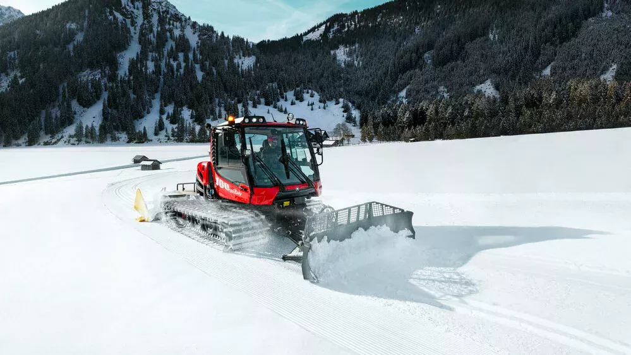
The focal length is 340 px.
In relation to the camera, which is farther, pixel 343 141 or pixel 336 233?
pixel 343 141

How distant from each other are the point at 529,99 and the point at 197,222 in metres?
71.5

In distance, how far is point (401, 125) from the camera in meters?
73.9

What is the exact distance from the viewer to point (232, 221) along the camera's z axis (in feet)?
20.8

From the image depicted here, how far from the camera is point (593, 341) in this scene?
335cm

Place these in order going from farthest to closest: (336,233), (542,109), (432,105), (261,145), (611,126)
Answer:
(432,105) → (542,109) → (611,126) → (261,145) → (336,233)

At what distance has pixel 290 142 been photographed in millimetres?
7055

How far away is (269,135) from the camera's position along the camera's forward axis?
6883mm

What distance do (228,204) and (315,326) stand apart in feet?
14.1

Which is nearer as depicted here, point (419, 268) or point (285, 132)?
point (419, 268)

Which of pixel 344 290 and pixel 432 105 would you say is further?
pixel 432 105

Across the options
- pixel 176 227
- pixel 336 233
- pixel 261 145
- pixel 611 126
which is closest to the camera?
pixel 336 233

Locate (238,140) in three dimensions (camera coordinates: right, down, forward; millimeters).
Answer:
(-1546, -735, 6730)

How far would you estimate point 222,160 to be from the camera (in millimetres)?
7418

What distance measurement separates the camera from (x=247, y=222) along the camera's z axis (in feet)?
21.2

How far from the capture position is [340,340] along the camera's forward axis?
3.47m

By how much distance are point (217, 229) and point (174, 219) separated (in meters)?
2.40

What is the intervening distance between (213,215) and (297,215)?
71.6 inches

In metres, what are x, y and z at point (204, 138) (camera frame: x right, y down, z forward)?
(-26.07, -9.18, 78.69)

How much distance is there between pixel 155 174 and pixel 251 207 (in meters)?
21.5

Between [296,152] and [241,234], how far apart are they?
2031mm

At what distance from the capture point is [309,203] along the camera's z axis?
6.86 m

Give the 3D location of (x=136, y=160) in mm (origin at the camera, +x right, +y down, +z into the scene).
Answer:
(-19597, -1863, 36656)
